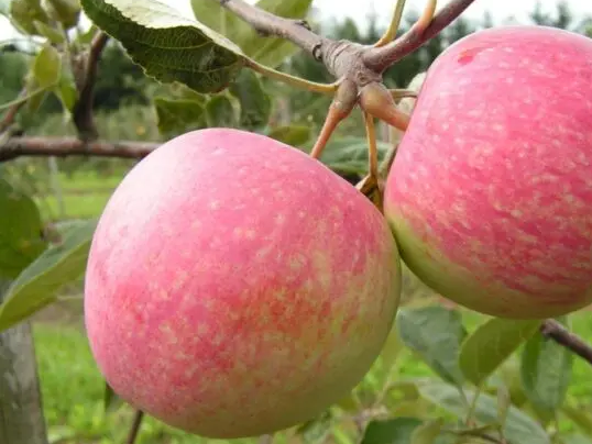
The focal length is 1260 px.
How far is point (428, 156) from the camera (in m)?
0.306
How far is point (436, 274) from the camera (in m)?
0.313
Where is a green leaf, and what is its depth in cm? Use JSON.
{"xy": [160, 36], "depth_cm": 31.1}
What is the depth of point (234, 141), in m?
0.312
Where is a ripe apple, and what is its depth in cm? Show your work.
Position in the image: (237, 285)
Edge pixels: (85, 298), (399, 272)
Span in the image = √((399 - 85)² + (298 - 272)²) = 315 px
Physical span ≈ 7.5 cm
Depth = focal length · physical span / span in the image = 1260 · 7.5 / 315 = 30.0 cm
